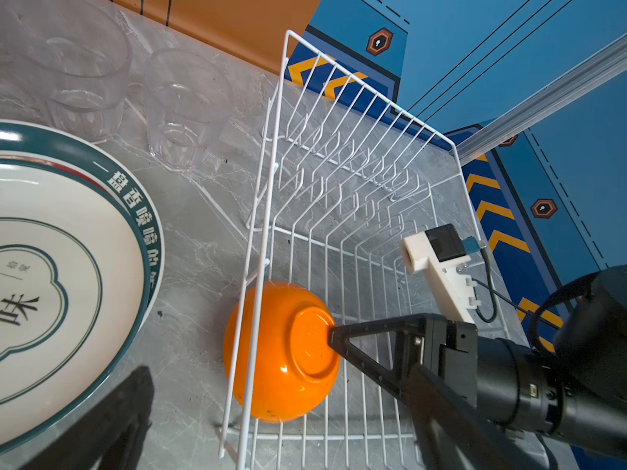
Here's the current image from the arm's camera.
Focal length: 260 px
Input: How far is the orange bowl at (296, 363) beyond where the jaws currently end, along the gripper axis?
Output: ~7.6 cm
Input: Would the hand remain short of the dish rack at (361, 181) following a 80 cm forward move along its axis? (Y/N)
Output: N
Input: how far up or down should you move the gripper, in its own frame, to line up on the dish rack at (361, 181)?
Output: Down: 5.3 cm
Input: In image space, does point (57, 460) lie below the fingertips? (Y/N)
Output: Y
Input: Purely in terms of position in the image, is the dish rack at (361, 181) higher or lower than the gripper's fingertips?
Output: Higher
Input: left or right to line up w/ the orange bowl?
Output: Right
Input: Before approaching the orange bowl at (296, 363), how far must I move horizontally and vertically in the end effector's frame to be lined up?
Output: Right: 1.2 cm and down: 8.8 cm
